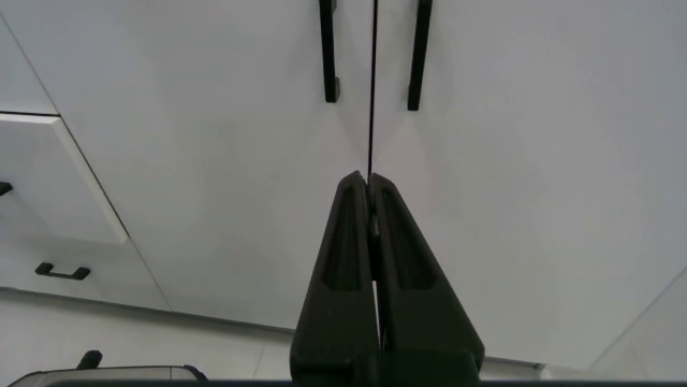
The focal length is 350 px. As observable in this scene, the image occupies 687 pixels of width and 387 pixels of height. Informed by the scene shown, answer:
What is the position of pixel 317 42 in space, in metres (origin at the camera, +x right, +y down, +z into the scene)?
(-0.025, -0.140, 0.313)

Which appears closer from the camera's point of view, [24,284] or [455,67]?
[455,67]

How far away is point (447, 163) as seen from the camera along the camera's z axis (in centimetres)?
36.7

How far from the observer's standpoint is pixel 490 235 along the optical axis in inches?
16.54

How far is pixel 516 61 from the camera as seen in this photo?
29.2 centimetres

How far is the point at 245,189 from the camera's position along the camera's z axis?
44.5 cm

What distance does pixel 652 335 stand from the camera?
0.46m

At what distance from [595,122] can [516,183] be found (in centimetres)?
8.9

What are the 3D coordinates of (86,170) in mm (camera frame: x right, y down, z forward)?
(-355, -37, 469)

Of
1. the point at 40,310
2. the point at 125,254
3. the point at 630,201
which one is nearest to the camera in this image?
the point at 630,201

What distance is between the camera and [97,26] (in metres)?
0.34

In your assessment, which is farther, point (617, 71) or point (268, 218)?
point (268, 218)

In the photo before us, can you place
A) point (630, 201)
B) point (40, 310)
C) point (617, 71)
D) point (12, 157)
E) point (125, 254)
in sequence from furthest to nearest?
point (40, 310), point (125, 254), point (12, 157), point (630, 201), point (617, 71)

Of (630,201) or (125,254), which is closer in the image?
(630,201)

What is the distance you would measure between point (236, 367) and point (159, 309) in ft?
0.64

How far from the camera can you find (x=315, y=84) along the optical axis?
33.8 centimetres

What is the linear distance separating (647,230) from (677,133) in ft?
0.40

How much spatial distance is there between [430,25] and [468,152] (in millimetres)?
131

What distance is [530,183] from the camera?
365 millimetres

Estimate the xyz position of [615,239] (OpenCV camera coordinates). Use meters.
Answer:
(0.309, 0.048, 0.394)

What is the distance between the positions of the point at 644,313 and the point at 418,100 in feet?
1.47

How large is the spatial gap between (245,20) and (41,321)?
0.90 meters

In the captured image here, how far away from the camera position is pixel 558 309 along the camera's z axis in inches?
19.13
